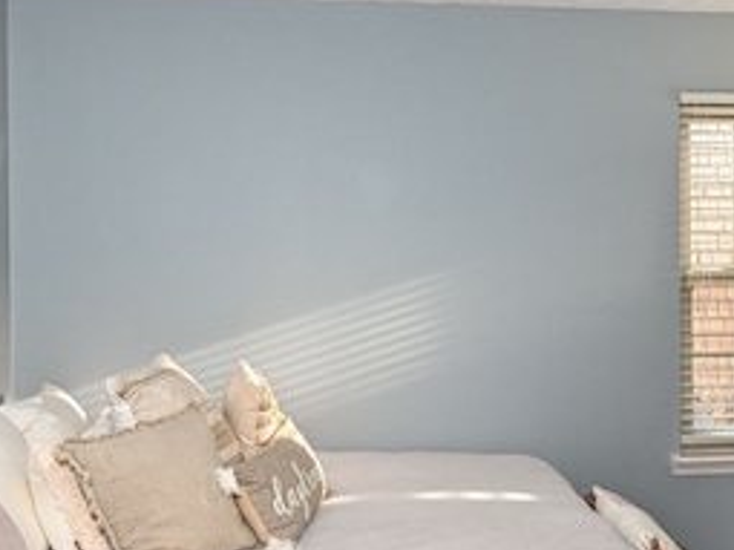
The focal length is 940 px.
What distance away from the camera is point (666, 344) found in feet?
13.0

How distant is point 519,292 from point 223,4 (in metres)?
1.69

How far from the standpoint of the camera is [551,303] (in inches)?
157

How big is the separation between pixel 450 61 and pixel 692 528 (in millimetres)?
2264

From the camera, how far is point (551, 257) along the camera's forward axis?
157 inches

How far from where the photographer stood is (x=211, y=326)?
13.0 ft

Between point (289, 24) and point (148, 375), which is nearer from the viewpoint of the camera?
point (148, 375)

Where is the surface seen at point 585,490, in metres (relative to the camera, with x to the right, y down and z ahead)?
(0.94, 0.93, 3.92)

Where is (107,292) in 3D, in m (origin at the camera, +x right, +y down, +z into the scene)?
(-1.03, 0.07, 3.97)

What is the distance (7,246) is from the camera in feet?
12.9

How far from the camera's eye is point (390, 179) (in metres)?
3.98

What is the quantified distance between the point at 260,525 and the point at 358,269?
167 cm

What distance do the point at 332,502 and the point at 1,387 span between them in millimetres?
1598

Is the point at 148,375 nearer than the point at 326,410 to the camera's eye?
Yes

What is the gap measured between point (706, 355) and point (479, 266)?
3.58 feet

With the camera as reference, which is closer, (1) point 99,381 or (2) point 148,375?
(2) point 148,375

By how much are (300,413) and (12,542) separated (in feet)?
5.62

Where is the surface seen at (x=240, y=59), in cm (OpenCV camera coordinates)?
(-50, -88, 398)

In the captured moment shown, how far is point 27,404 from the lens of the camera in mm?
2935

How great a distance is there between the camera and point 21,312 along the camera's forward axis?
3968 mm

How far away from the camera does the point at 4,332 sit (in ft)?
12.7
